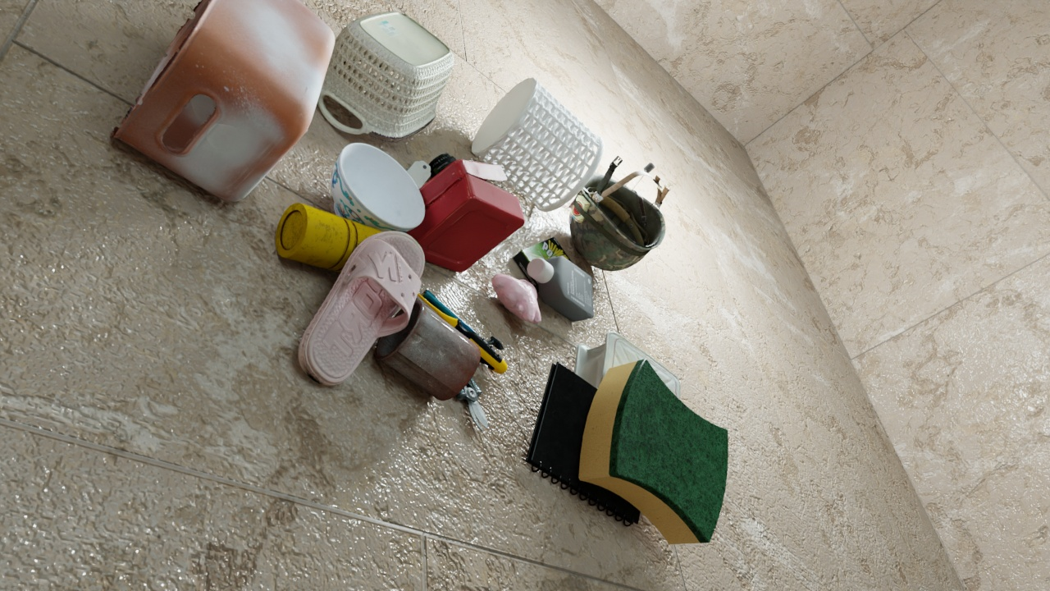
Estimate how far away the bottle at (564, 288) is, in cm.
132.2
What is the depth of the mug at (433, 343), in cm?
97.3
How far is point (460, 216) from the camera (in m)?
1.075
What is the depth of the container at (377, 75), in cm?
123.0
